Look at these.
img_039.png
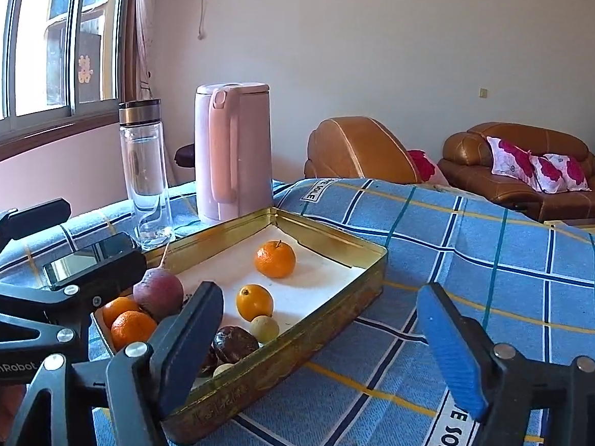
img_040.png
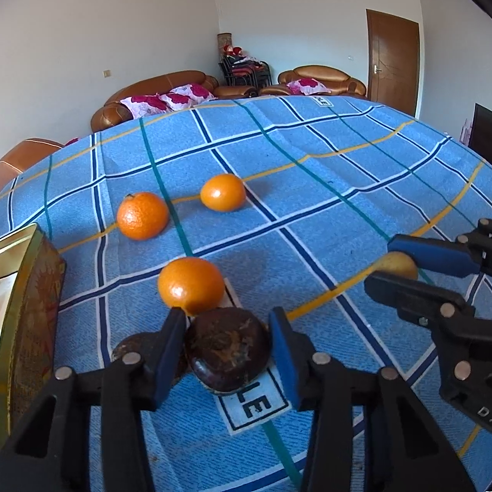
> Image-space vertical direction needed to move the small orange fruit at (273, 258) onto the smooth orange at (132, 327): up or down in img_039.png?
Down.
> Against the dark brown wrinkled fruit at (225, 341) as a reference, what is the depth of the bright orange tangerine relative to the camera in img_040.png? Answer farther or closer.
Farther.
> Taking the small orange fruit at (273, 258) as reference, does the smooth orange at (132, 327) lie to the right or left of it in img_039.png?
Left.
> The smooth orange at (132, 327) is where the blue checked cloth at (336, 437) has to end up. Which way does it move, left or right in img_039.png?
Left.
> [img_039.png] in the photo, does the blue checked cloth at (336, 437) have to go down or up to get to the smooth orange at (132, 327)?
Up.
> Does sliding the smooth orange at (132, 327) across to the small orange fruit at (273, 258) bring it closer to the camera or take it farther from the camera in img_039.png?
Farther.
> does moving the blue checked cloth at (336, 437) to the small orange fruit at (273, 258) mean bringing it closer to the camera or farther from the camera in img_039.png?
Farther.
